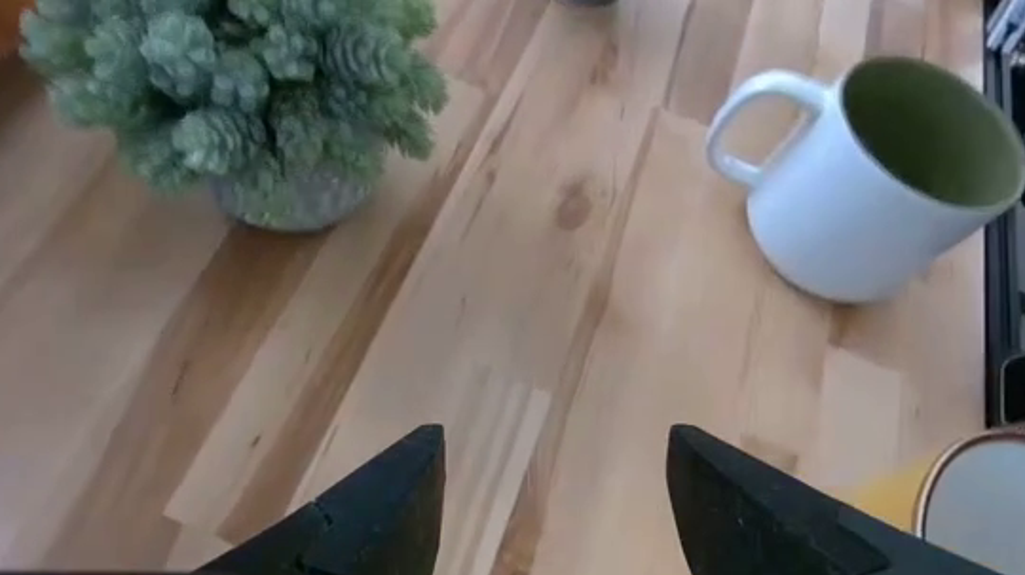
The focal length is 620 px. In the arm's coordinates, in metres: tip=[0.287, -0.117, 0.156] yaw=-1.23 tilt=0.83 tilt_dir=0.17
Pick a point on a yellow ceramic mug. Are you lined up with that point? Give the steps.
Yellow ceramic mug: at (1005, 500)
Where the gripper would land if it went straight down: (461, 569)
Gap right in the image ≈ 0.146 m
Gap up in the image ≈ 0.009 m
Image right, in the arm's axes = (cos(yaw), sin(yaw)) = (cos(-1.23), sin(-1.23)) = (0.334, -0.942)
Image up, in the arm's axes = (-sin(yaw), cos(yaw)) = (0.942, 0.334)
Move = gap right * image right + gap up * image up = 0.146 * (0.334, -0.942) + 0.009 * (0.942, 0.334) = (0.057, -0.135) m
Goal = tip + move = (0.287, -0.117) + (0.057, -0.135) = (0.344, -0.252) m
Length of the move = sqrt(0.057^2 + (-0.135)^2) = 0.147 m
Lined up (within 0.02 m)? 0.147 >= 0.02, so no
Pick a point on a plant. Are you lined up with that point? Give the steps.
Plant: at (245, 92)
Where the gripper would land if it went straight down: (461, 569)
Gap right in the image ≈ -0.089 m
Gap up in the image ≈ 0.132 m
Image right, in the arm's axes = (cos(yaw), sin(yaw)) = (cos(-1.23), sin(-1.23)) = (0.334, -0.942)
Image up, in the arm's axes = (-sin(yaw), cos(yaw)) = (0.942, 0.334)
Move = gap right * image right + gap up * image up = -0.089 * (0.334, -0.942) + 0.132 * (0.942, 0.334) = (0.095, 0.128) m
Goal = tip + move = (0.287, -0.117) + (0.095, 0.128) = (0.382, 0.011) m
Length of the move = sqrt(0.095^2 + 0.128^2) = 0.159 m
Lined up (within 0.02 m)? 0.159 >= 0.02, so no
